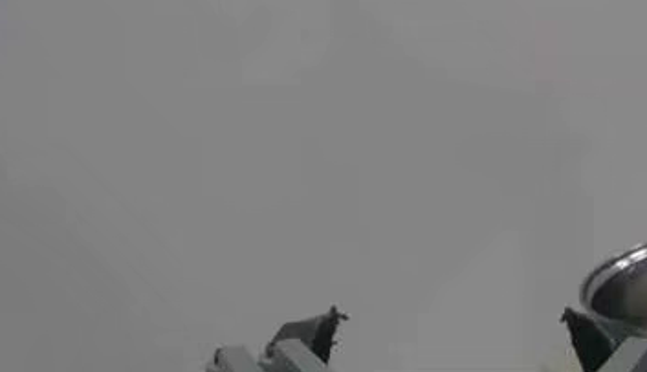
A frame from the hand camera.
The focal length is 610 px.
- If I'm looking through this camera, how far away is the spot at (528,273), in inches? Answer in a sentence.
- The distance from the camera to the spot at (528,273) is 26.9 inches.
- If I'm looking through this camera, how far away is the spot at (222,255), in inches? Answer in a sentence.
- The distance from the camera to the spot at (222,255) is 27.7 inches.
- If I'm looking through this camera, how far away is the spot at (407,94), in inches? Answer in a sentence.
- The distance from the camera to the spot at (407,94) is 26.5 inches.
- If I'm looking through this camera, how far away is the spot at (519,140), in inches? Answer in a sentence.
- The distance from the camera to the spot at (519,140) is 26.3 inches.
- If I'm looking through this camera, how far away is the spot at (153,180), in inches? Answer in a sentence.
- The distance from the camera to the spot at (153,180) is 27.6 inches.
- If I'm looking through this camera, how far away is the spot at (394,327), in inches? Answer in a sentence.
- The distance from the camera to the spot at (394,327) is 27.6 inches.
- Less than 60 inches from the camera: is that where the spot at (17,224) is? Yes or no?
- yes
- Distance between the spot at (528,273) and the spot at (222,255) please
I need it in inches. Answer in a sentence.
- The vector from the spot at (528,273) to the spot at (222,255) has a length of 13.9 inches.
